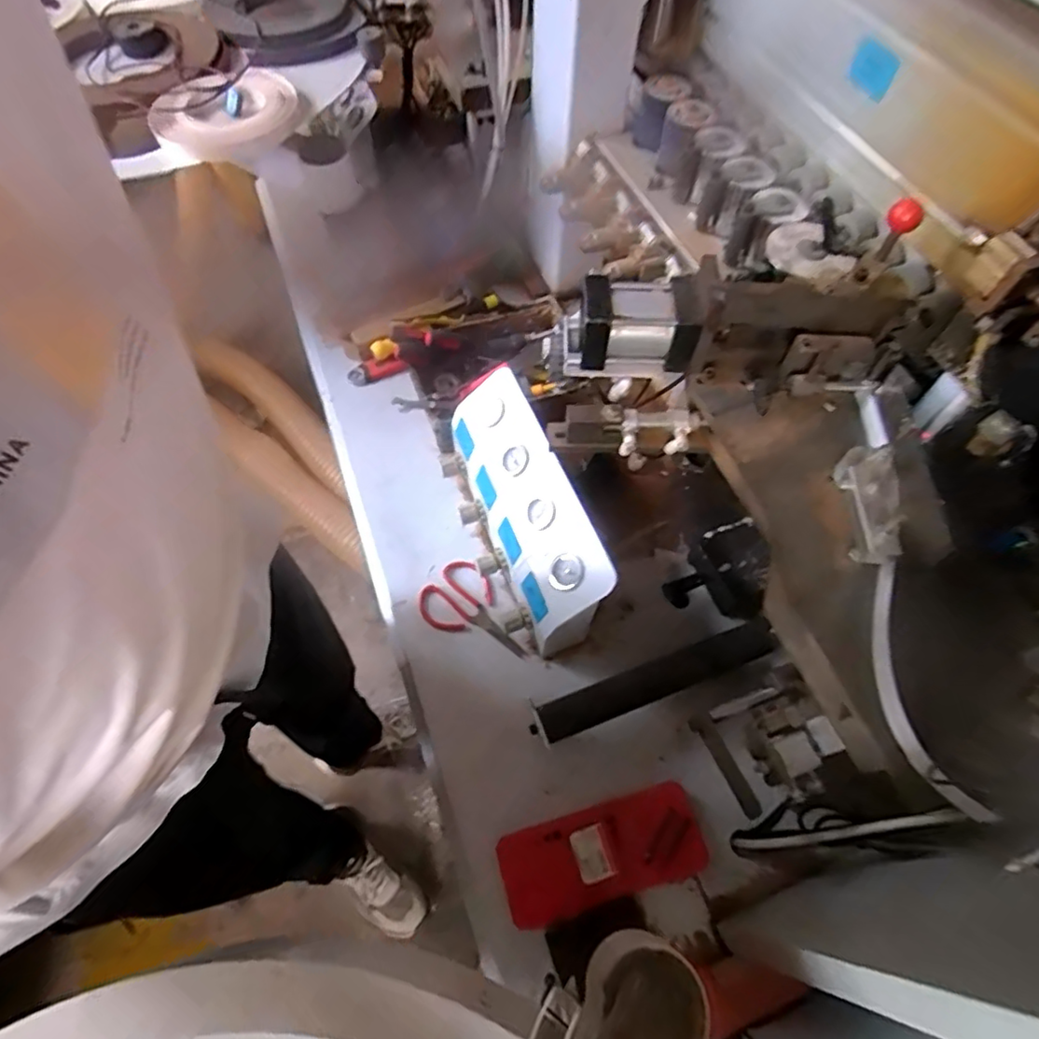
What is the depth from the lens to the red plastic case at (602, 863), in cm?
70.8
